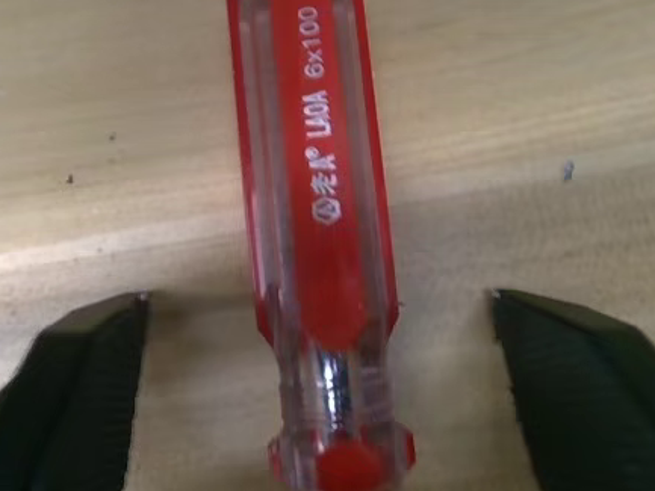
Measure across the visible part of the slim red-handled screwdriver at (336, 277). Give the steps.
Physical size ≈ 2.2 cm
Opposite edges: (254, 285), (394, 272)
Apparent size = √((394 − 254)² + (285 − 272)²) = 141 px
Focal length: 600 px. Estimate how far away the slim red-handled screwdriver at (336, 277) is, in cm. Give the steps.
Distance = focal length × physical size ÷ apparent size = 600 × 2.2 ÷ 141 = 9.4 cm
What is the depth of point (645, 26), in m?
0.109
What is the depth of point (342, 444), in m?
0.085
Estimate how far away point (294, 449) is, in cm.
8.7
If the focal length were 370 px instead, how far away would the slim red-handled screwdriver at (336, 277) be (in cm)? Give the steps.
Distance = focal length × physical size ÷ apparent size = 370 × 2.2 ÷ 141 = 5.8 cm
